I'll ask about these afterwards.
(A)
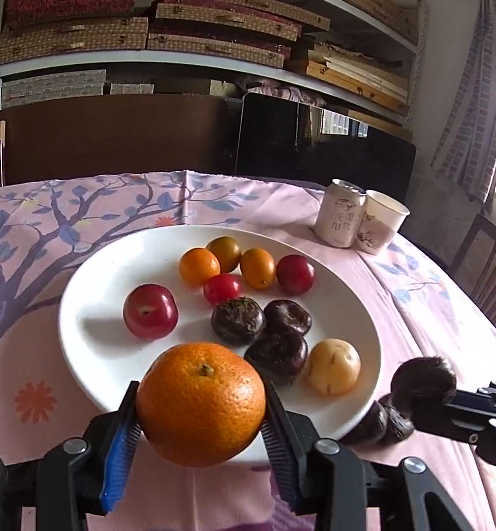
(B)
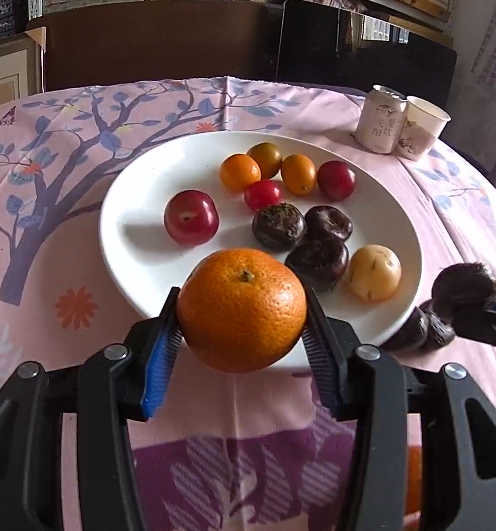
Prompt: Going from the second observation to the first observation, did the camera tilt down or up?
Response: Up.

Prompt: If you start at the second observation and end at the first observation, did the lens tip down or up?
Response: Up.

